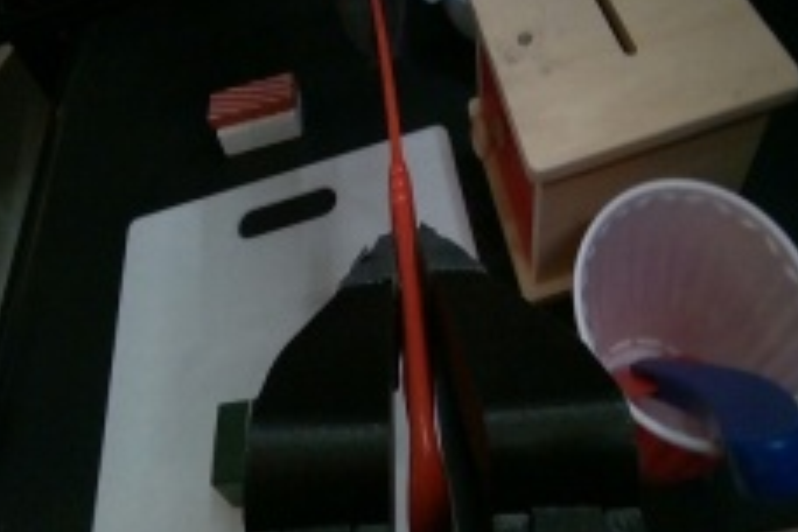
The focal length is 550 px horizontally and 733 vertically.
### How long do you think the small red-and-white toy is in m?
~0.077 m

